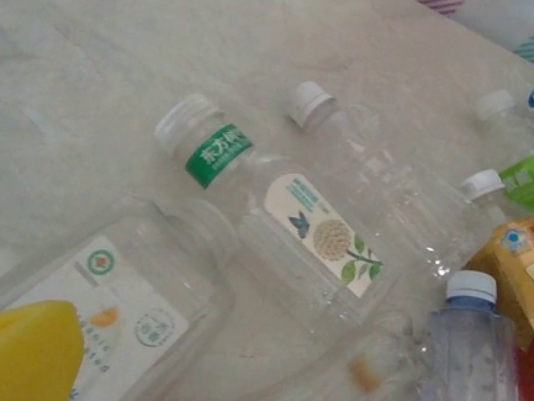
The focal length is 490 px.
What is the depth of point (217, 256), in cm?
25.6
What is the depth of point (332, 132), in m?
0.37
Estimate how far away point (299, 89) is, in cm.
34.4
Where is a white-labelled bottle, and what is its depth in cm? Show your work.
Location: (316, 253)
Endpoints: (177, 104), (374, 307)
Span in the image = √((374 − 177)² + (307 − 104)²) = 283 px
Real span ≈ 15.9 cm
Distance = focal length × real span / span in the image = 490 × 15.9 / 283 = 27.5 cm
